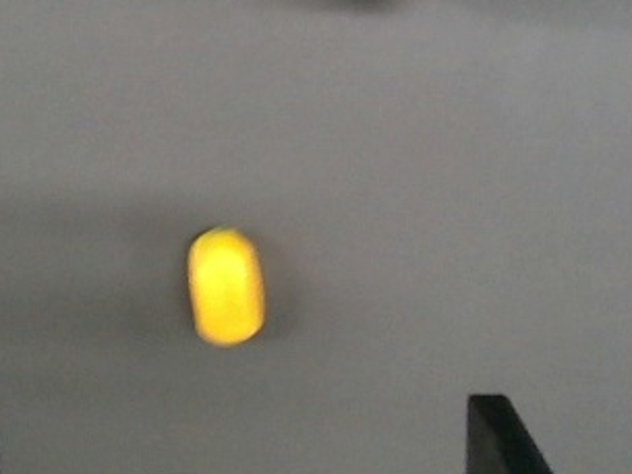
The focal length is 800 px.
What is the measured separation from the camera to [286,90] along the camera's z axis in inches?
22.08

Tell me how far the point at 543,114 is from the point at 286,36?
0.192m

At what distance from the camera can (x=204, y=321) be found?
0.562 metres

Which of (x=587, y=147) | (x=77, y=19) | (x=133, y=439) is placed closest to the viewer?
(x=77, y=19)

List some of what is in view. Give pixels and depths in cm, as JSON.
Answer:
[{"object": "lemon", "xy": [224, 284], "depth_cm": 54.8}]

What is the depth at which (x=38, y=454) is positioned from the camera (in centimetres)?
62.5

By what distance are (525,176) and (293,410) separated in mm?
246

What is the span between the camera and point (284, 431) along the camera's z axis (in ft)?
2.061

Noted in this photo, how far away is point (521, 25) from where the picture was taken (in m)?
0.556

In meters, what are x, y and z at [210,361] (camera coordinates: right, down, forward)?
(-0.080, 0.092, 0.611)

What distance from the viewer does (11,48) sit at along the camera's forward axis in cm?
54.5

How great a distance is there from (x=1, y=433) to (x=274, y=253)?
254mm

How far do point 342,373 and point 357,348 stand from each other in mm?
22

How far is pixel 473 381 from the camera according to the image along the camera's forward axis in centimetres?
62.4

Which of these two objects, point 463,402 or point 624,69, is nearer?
point 624,69

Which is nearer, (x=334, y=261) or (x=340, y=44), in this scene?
(x=340, y=44)

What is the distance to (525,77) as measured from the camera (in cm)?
56.6

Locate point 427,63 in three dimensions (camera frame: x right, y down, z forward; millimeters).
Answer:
(79, -124, 560)
